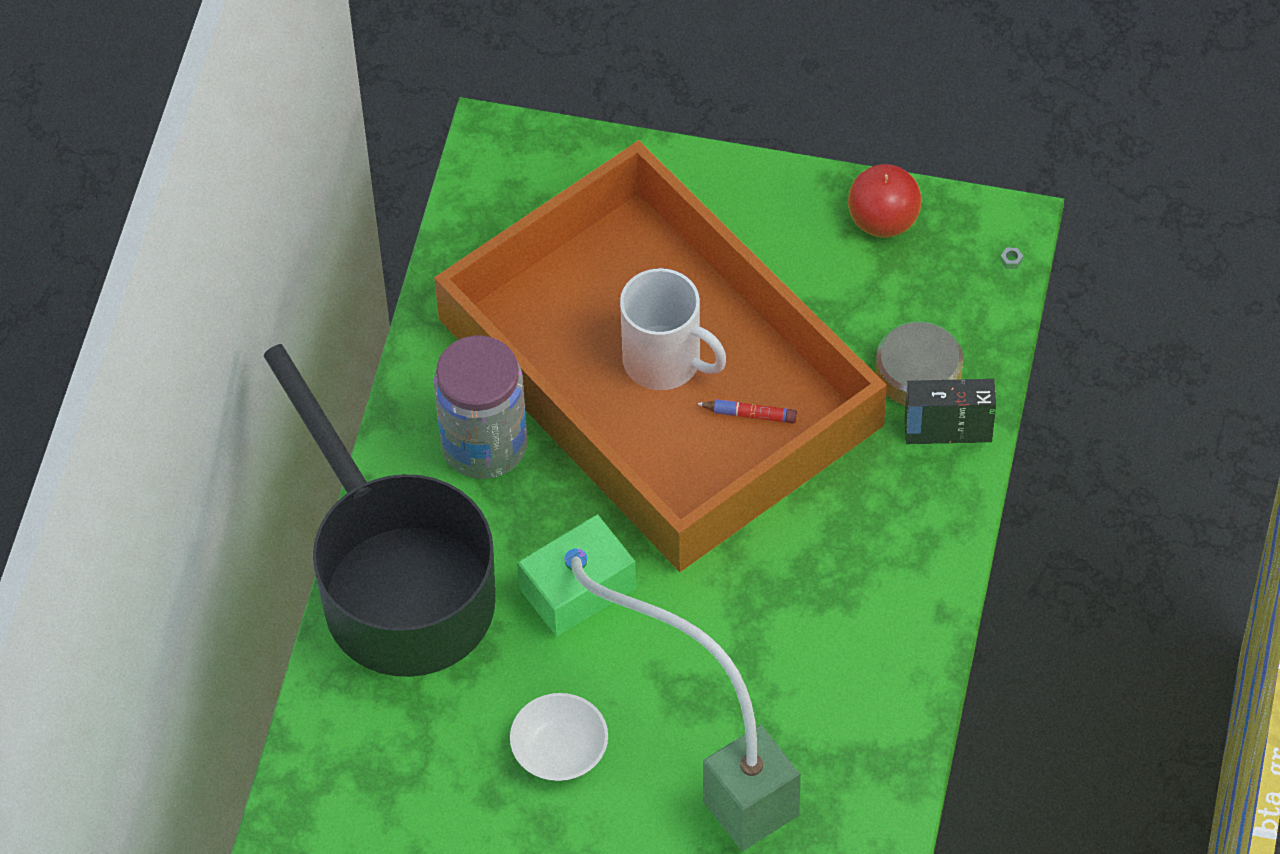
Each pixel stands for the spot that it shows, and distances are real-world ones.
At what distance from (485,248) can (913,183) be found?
436 millimetres

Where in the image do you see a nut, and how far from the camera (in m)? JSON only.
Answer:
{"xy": [1011, 253], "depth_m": 4.089}

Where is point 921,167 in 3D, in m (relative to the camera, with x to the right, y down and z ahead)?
(0.363, -0.334, 5.228)

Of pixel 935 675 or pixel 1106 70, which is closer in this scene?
pixel 935 675

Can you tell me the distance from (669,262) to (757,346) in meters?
0.134

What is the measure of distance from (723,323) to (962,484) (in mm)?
298

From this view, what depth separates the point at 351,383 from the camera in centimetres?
448.6

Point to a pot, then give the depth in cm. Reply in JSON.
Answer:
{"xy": [396, 557], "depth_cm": 391.6}

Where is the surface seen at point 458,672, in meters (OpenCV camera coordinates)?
(-0.172, 0.233, 3.853)

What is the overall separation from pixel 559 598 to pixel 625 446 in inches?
8.48

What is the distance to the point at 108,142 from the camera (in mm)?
5272

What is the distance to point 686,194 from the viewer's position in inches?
159.40

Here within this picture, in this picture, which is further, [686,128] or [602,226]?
[686,128]

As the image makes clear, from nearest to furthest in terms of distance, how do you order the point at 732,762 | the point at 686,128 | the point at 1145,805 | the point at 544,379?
the point at 732,762 → the point at 544,379 → the point at 1145,805 → the point at 686,128

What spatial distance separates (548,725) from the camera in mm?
3816

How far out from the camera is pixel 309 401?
388.2 centimetres

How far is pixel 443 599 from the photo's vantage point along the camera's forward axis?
3890mm

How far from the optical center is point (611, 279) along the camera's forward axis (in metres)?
4.083

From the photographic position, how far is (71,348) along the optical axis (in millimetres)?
5104
